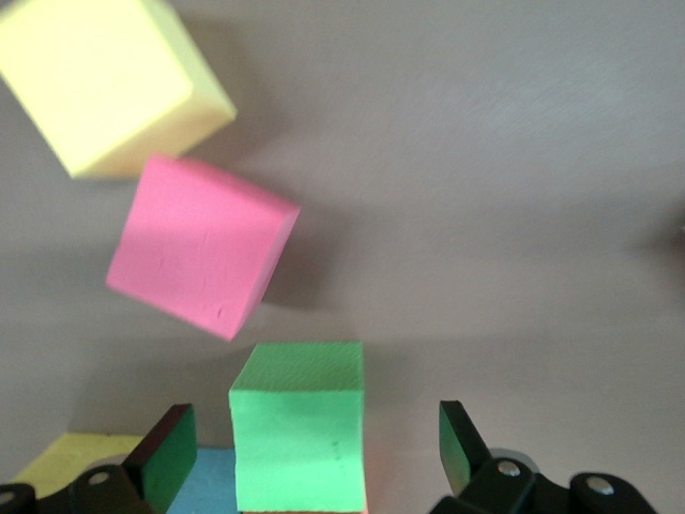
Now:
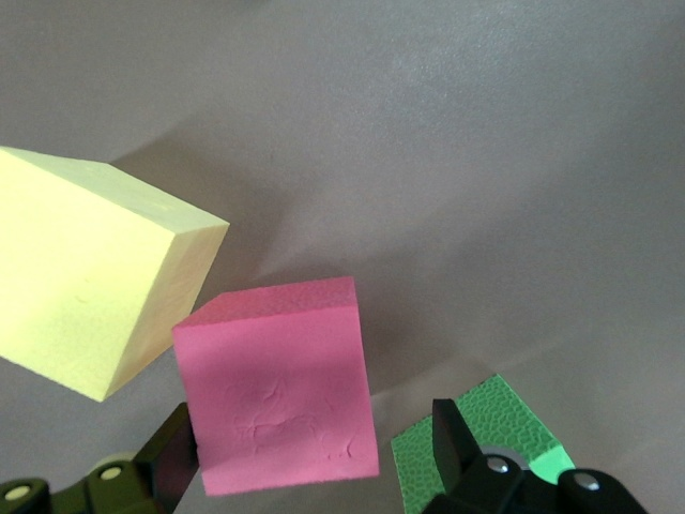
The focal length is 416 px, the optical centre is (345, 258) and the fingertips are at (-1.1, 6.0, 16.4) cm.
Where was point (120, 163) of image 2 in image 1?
[185, 17]
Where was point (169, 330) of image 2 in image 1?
[147, 158]
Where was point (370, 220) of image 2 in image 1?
[338, 178]
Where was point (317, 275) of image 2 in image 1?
[276, 190]
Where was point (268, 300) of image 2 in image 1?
[229, 181]
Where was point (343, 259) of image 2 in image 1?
[302, 192]
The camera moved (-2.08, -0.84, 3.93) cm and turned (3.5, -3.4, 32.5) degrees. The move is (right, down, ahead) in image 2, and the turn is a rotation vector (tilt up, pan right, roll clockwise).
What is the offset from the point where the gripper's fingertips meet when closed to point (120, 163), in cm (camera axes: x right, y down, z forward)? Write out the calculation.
In image 1: (185, 17)
Lens distortion: small
Without the rotation = (185, 17) rotated by (-3.5, 3.4, -32.5) degrees = (124, 164)
Parallax in x = 124 - 120 = 4 px, too small to triangulate
Depth ≈ 18.1 cm
Right of the camera = (x - centre x) × depth / focal length = (120 - 345) × 18.1 / 416 = -9.8 cm
Down from the camera = (y - centre y) × depth / focal length = (163 - 258) × 18.1 / 416 = -4.1 cm
From the fingertips = (right, down, depth) - fingertips = (-9.8, -4.1, 18.1) - (-1.1, 6.0, 16.4) = (-8.7, -10.1, 1.7) cm
Between the fingers? no
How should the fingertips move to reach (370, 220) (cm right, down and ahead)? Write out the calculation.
In image 1: (338, 178)
Lens distortion: small
Without the rotation = (338, 178) rotated by (-3.5, 3.4, -32.5) degrees = (327, 212)
Parallax in x = 327 - 370 = -43 px
Pixels from centre = 327 - 345 = -18 px
Depth = (focal length × move right - pixels from centre × move ahead) / parallax = (416 × (-2.08) - (-18) × 3.93) / (-43) = (-865.28 - (-70.74)) / (-43) = -794.54 / (-43) = 18.5 cm
Right of the camera = (x - centre x) × depth / focal length = (370 - 345) × 18.5 / 416 = 1.1 cm
Down from the camera = (y - centre y) × depth / focal length = (220 - 258) × 18.5 / 416 = -1.7 cm
From the fingertips = (right, down, depth) - fingertips = (1.1, -1.7, 18.5) - (-1.1, 6.0, 16.4) = (2.2, -7.7, 2.1) cm
Between the fingers? no
